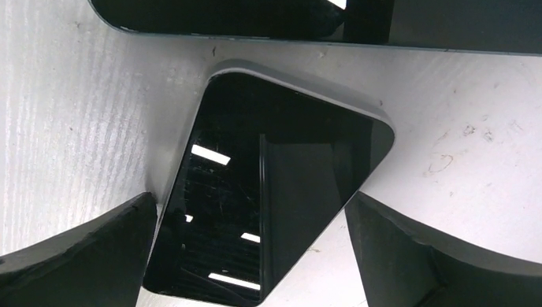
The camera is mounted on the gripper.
Operator: How far off is the point at (254, 173) from whoever took this picture? I need it in mm.
Robot: around 140 mm
Operator: The point at (529, 81) and the point at (161, 18): which is further from the camera?
Robot: the point at (529, 81)
Operator: The point at (375, 242) is less than 61 mm from camera, true? True or false?
Robot: false
Operator: Work out how far the point at (254, 173) is from the point at (296, 168). I need it in mm.
Robot: around 17 mm
Operator: If I'm looking through this camera, how far away is the point at (27, 119)? I need it in mm.
Robot: around 123 mm
Operator: Tell me the distance from the viewpoint to the point at (526, 76). I need it in mm.
Robot: around 126 mm
Operator: For this image, determine the depth of the point at (296, 168). I need it in mm.
Robot: around 140 mm
